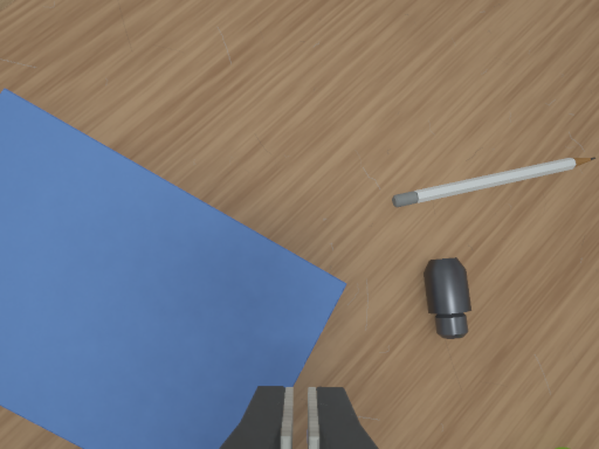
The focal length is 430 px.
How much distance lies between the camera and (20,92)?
23.5 cm

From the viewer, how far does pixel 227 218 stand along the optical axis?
21.9 centimetres

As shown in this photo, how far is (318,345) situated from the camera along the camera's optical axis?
24.0 cm

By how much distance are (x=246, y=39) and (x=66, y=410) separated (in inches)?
8.54

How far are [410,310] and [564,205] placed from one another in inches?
4.84

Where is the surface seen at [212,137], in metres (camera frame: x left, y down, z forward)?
(0.050, -0.050, 0.247)

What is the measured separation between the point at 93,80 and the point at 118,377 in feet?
0.52

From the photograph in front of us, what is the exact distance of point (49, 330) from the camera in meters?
0.20

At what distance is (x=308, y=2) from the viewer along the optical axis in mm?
267

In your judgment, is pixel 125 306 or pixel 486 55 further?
pixel 486 55

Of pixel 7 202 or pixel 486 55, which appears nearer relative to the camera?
pixel 7 202

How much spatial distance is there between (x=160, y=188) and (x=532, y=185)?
223 millimetres

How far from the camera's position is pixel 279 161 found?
251mm

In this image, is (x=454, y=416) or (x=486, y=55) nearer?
(x=454, y=416)

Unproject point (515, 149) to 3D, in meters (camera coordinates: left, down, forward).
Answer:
(-0.136, -0.048, 0.274)

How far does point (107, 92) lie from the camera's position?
24.1 cm

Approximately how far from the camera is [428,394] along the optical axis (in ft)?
0.81
